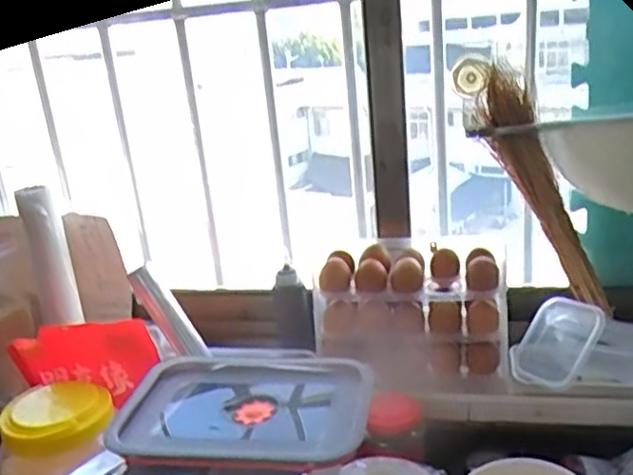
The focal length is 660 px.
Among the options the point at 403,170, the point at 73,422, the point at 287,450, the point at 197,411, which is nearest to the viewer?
the point at 287,450

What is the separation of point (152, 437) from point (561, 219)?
59.5 cm

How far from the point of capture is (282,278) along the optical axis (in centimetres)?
90.4

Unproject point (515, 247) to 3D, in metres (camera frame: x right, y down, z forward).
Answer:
(0.304, 0.015, 1.013)

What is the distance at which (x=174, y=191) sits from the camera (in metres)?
1.09

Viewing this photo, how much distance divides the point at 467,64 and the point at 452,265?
0.26 m

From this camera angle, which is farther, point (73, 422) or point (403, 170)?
point (403, 170)

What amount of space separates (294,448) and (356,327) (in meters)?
0.38

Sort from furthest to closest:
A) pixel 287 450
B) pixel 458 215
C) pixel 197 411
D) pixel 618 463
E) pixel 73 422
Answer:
pixel 458 215
pixel 618 463
pixel 73 422
pixel 197 411
pixel 287 450

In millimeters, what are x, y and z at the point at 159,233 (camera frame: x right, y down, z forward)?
(-260, -7, 1096)

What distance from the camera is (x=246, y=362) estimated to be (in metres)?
0.66

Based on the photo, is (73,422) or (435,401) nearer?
(73,422)

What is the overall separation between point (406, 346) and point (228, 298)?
0.892ft

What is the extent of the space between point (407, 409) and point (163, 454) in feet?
1.21

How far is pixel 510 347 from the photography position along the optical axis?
0.87 metres

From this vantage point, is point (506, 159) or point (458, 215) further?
point (458, 215)

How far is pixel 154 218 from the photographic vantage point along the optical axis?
107.2 centimetres

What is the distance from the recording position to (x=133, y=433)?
562 millimetres

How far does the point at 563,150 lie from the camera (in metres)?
0.84

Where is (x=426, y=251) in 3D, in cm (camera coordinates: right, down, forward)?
(16.0, 2.0, 96.7)

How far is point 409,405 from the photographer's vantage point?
31.99 inches

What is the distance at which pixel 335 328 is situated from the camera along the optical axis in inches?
35.06

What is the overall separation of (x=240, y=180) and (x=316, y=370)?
520mm
